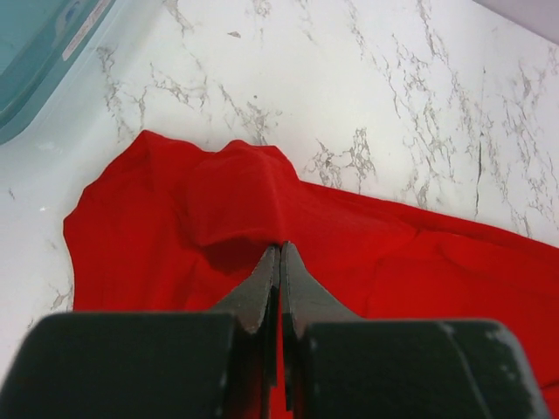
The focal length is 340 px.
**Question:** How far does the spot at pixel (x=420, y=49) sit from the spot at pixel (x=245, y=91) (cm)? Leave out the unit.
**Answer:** 21.7

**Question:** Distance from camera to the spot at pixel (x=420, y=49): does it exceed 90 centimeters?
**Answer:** No

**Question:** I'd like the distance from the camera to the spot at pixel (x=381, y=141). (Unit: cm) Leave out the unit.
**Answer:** 34.8

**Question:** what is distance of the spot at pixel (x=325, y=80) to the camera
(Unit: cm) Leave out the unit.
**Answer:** 33.7

